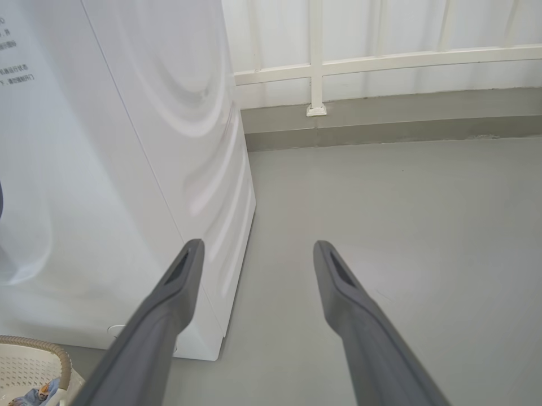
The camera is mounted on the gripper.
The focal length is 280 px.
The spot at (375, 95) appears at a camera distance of 979 millimeters.
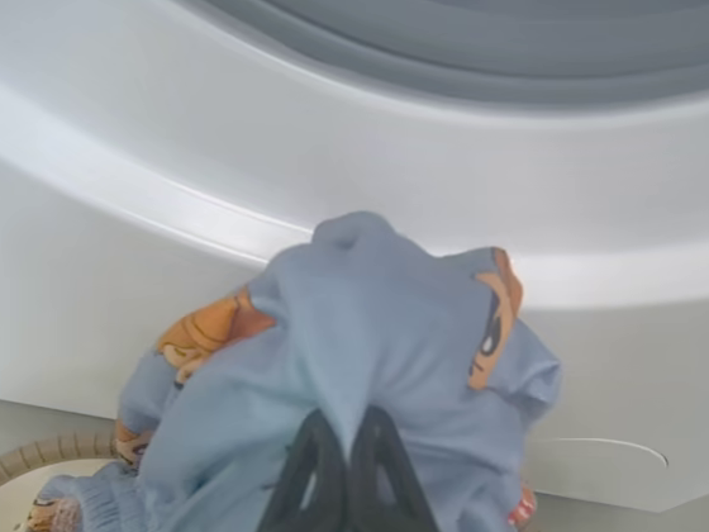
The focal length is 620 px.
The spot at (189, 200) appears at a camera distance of 228 millimeters.
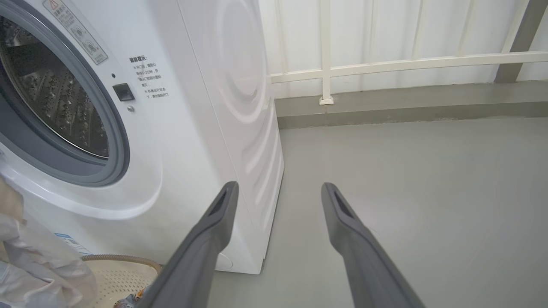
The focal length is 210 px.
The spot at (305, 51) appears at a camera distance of 889 millimeters.
